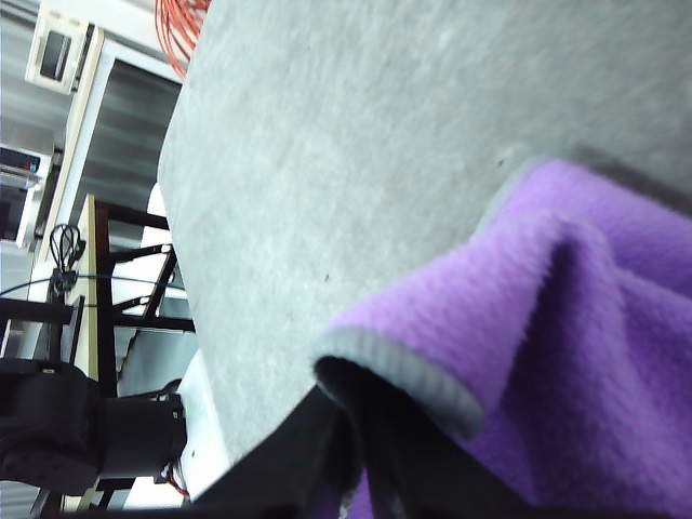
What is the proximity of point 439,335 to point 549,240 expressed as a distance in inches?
1.79

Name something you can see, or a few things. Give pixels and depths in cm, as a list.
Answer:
- grey hem (399, 372): 8.0 cm

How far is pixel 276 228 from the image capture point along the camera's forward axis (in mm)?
329

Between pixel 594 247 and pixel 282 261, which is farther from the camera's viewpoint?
pixel 282 261

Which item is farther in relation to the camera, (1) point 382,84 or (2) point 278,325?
(2) point 278,325

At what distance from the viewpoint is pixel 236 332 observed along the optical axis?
352 mm

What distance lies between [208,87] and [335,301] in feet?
1.187

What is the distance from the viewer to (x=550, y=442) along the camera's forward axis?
0.117m

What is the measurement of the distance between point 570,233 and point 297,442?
0.258ft

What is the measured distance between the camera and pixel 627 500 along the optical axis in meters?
0.104

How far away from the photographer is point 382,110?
0.834 feet

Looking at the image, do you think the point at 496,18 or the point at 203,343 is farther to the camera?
the point at 203,343

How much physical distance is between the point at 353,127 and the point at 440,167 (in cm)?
8.1

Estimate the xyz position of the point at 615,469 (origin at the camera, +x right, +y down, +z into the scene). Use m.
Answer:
(0.056, 0.046, 0.106)

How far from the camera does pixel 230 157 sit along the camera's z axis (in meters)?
0.427

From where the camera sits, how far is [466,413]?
8.0cm

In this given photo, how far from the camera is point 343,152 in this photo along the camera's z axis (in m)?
0.278

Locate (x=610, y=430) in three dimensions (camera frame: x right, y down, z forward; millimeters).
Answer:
(56, 38, 108)
